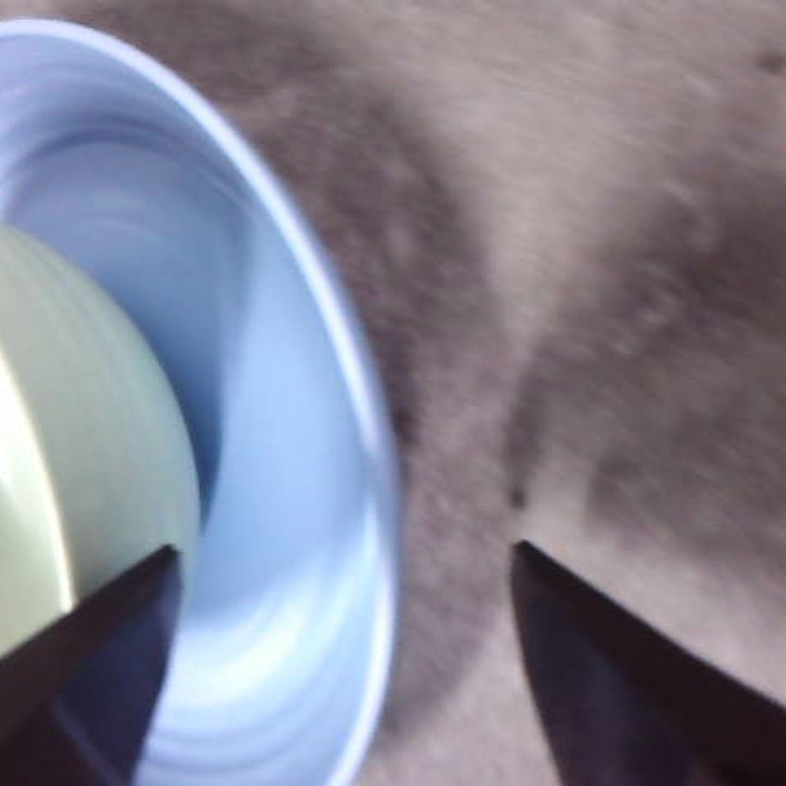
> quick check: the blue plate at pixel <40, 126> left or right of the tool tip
Left, as far as I can tell.
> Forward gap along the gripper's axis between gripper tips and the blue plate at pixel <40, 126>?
Around 9 cm forward.
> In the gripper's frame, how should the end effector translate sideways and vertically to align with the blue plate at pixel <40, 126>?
It's 7 cm left and 7 cm up in the gripper's frame.
